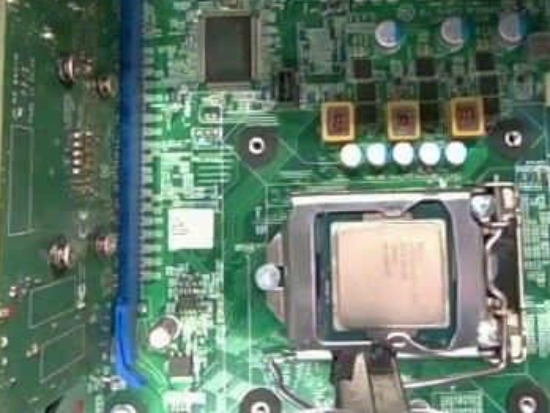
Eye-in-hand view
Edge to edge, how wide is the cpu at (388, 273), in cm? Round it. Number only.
3
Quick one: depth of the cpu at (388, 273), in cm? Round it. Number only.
17
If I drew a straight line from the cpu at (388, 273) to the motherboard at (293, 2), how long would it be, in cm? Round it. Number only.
8
